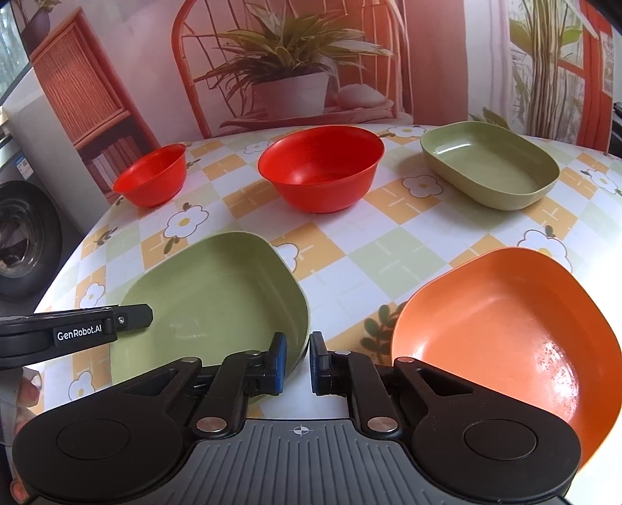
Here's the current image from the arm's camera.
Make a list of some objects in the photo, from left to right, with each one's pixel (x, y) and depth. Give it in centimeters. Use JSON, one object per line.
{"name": "red bowl", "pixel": [153, 180], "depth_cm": 31.3}
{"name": "red bowl", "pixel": [329, 169], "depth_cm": 30.1}

